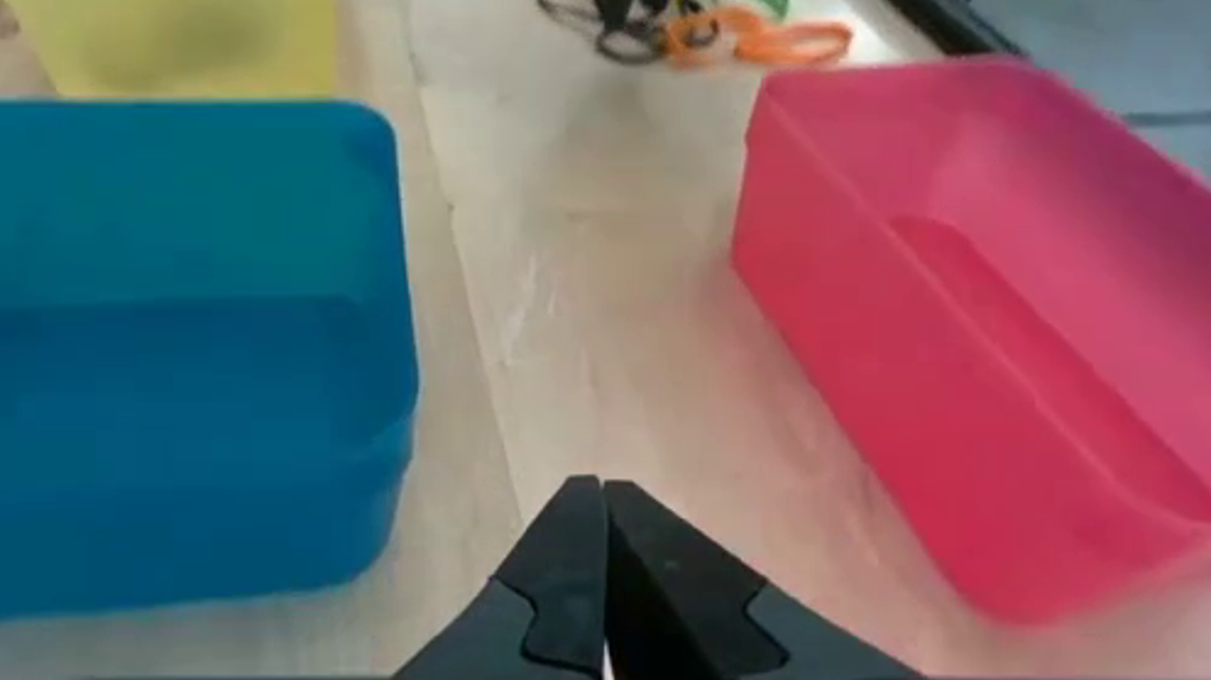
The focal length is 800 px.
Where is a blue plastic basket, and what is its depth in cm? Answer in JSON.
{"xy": [81, 355], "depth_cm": 24.3}
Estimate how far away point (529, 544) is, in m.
0.083
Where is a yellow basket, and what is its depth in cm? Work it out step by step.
Position in the image: (165, 13)
Edge pixels: (18, 14), (336, 14)
Span in the image = 336 − 18 = 318 px
True span ≈ 11.7 cm
Distance from the camera = focal length × true span / span in the image = 800 × 11.7 / 318 = 29.4 cm
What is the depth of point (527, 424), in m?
0.245
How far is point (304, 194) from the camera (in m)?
0.242
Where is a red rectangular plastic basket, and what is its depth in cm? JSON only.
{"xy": [1033, 306], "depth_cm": 30.7}
